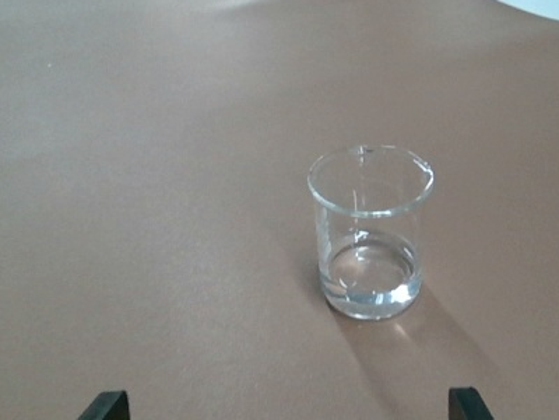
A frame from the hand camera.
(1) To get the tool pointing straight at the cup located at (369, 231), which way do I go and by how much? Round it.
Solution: Right by 3cm and up by 4cm.
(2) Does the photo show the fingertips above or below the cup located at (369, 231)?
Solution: Below.
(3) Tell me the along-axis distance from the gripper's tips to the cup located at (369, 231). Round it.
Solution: 6cm.
